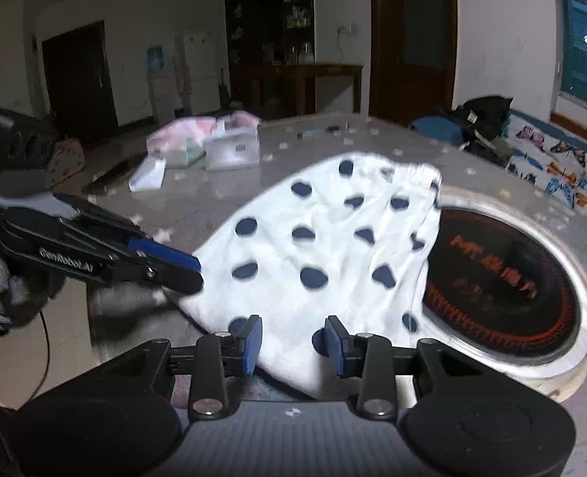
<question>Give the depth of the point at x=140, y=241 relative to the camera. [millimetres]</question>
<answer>about 202 mm</answer>
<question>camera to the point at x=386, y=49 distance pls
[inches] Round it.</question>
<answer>about 83 in</answer>
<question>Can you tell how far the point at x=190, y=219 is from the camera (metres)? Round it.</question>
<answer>about 0.32 m</answer>
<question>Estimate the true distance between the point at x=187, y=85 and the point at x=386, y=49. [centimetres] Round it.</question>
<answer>about 299 cm</answer>
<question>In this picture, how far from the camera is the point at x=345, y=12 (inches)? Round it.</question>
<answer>about 85 in</answer>
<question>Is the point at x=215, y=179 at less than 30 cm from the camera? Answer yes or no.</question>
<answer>no</answer>
